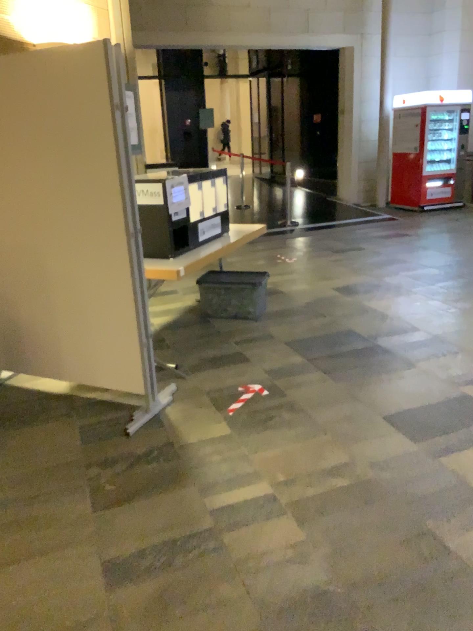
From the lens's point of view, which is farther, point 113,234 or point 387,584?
point 113,234

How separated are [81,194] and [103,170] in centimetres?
20

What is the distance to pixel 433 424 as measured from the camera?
9.07 feet

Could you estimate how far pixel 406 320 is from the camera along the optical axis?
4242 millimetres

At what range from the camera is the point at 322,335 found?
4.03m

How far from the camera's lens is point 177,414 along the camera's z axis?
119 inches

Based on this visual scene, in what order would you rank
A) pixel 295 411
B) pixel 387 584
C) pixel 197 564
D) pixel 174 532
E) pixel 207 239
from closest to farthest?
pixel 387 584 < pixel 197 564 < pixel 174 532 < pixel 295 411 < pixel 207 239

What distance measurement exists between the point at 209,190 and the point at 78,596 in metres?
2.96

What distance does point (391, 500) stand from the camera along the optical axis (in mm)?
2205

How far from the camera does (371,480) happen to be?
2336mm

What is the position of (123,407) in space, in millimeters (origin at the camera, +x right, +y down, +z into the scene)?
(-668, 583, 3131)

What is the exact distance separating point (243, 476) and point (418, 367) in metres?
1.58

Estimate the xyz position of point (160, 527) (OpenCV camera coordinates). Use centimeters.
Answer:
(-30, 89, 213)

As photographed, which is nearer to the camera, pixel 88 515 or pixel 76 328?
pixel 88 515

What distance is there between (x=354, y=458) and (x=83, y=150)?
2.01 m

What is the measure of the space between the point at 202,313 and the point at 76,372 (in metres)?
1.64

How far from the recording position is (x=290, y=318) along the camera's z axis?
14.6 feet

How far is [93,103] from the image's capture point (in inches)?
99.9

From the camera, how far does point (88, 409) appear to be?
3.11m

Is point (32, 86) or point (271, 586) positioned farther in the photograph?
point (32, 86)

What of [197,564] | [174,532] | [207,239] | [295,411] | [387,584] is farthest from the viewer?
[207,239]

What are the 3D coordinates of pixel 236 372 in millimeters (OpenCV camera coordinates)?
(7, 425, 3518)

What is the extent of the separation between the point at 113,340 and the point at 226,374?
2.85ft
